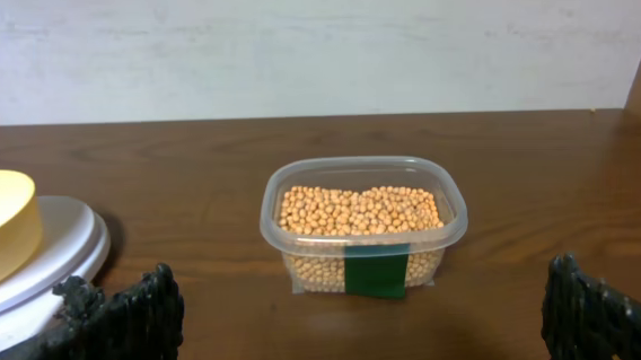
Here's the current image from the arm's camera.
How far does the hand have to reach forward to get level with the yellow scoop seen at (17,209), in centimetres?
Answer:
15.3
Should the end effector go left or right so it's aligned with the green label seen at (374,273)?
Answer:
right
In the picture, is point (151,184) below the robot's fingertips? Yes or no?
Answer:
No.
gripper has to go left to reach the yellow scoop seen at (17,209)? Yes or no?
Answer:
Yes.
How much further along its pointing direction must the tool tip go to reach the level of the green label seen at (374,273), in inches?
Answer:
5.8
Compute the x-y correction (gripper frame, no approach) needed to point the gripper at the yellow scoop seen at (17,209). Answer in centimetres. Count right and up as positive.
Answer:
(-24.4, -6.2)
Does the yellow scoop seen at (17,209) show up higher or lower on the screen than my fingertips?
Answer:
Higher.
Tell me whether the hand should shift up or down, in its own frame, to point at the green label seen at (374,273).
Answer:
down
